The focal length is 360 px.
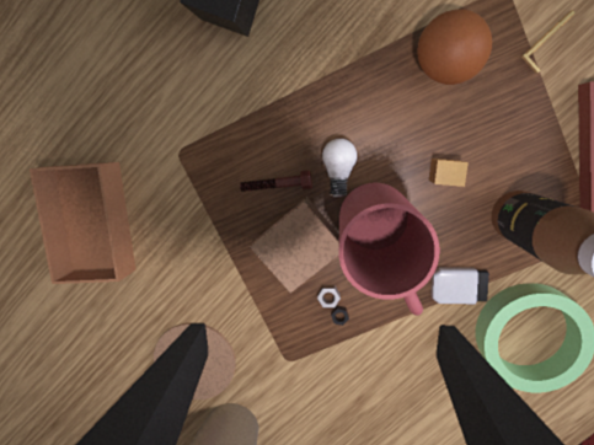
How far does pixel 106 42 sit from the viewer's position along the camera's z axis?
34.0cm

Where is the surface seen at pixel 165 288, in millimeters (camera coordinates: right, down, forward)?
(-134, 66, 393)

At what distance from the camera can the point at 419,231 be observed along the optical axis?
286 millimetres

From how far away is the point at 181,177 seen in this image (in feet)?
1.189

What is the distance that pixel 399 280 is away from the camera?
0.886ft

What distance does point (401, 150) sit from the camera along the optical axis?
0.329 metres

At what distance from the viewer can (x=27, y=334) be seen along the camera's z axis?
42.6 centimetres

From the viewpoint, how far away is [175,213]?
372 millimetres

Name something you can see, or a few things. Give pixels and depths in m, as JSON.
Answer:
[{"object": "bolt", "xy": [279, 182], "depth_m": 0.338}, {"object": "bottle", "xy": [567, 237], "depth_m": 0.230}, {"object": "bulb", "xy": [338, 165], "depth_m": 0.312}, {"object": "box", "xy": [298, 245], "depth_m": 0.334}, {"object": "mug", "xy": [386, 245], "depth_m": 0.348}, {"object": "block", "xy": [448, 172], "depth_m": 0.306}]

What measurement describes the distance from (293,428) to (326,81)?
0.364 metres

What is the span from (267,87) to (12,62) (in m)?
0.245

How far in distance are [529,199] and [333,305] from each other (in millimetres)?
199

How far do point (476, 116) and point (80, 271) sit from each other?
0.419m

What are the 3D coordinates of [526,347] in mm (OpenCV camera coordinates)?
(232, 125, 360)

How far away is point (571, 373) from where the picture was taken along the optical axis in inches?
13.22
